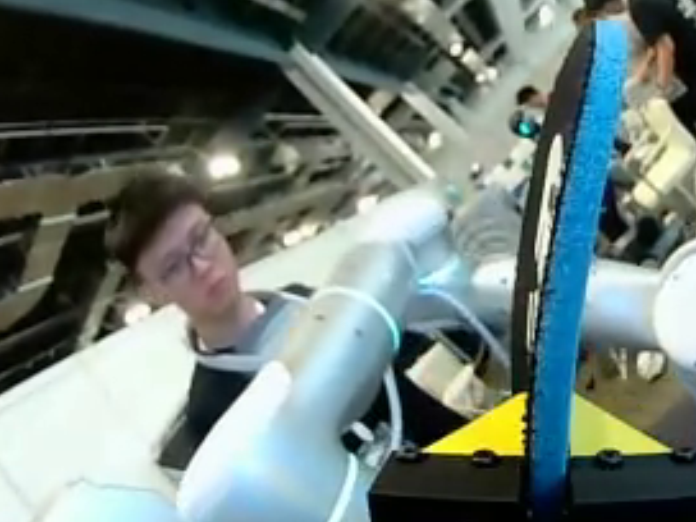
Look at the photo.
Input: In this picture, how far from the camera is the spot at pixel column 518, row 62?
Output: About 679.7 centimetres.
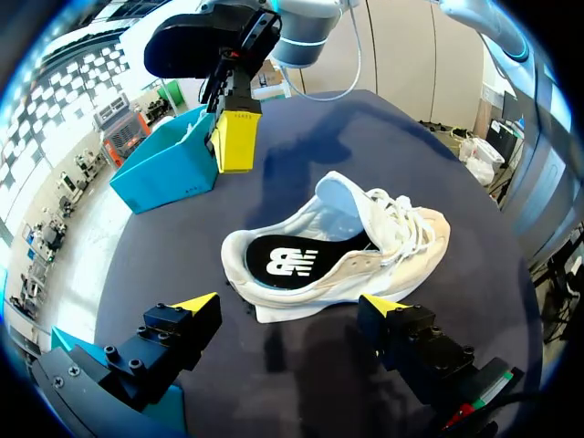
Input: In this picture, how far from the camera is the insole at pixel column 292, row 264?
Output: About 18.7 centimetres.
